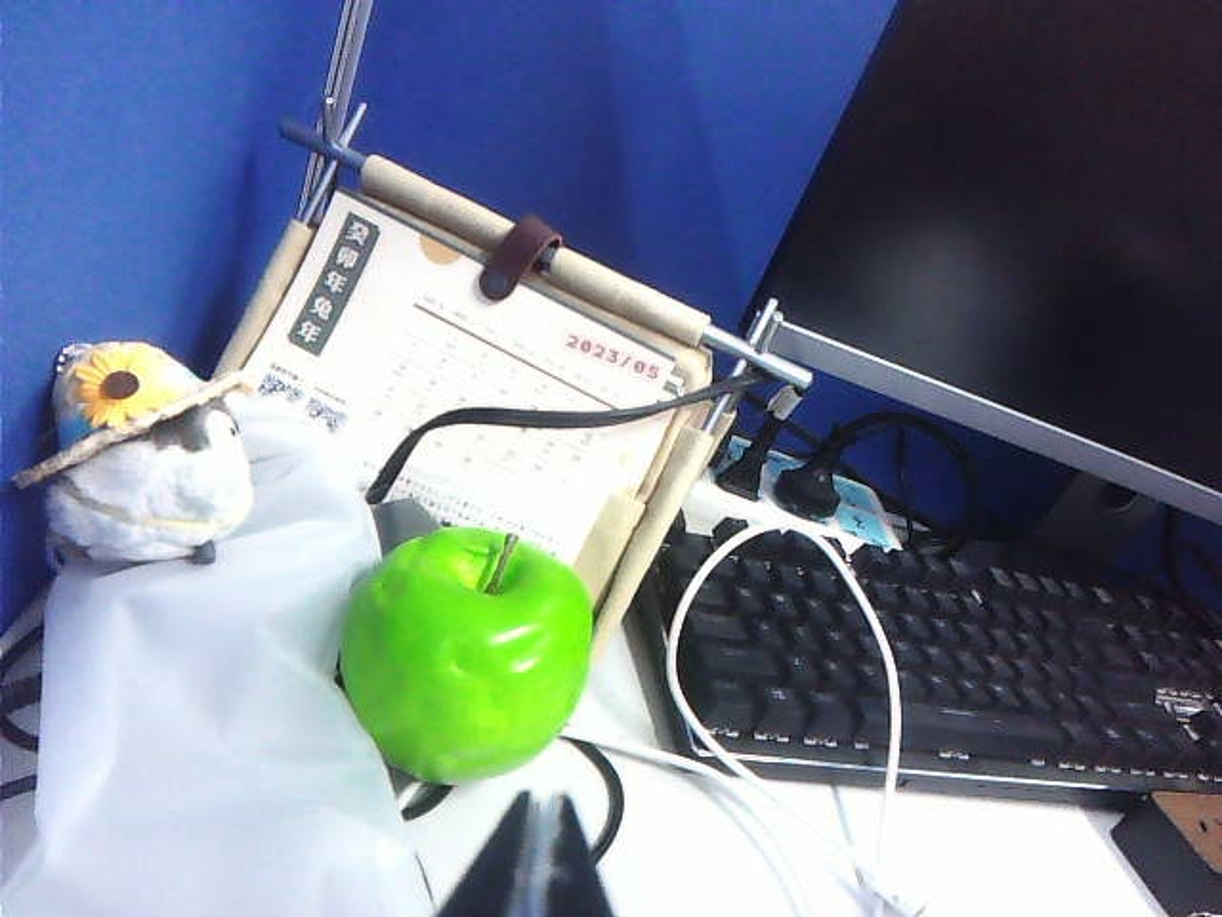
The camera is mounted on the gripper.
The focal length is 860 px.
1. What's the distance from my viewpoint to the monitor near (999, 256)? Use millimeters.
400 mm
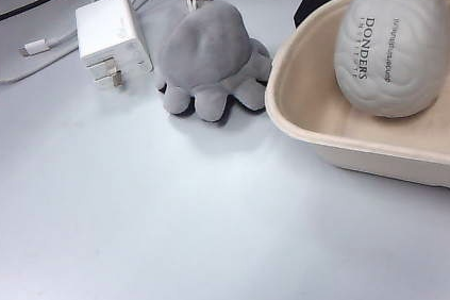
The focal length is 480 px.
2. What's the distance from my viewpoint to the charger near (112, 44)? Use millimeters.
340 mm
